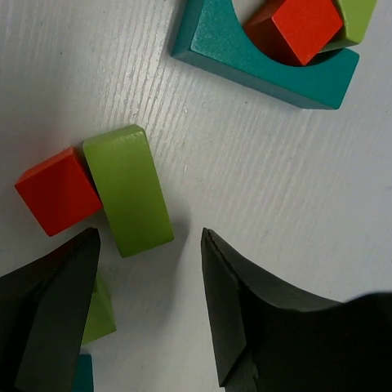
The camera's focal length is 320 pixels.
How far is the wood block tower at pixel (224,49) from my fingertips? I estimate 8.5 cm.
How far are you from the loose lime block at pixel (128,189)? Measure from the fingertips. Close to 3.1 cm.
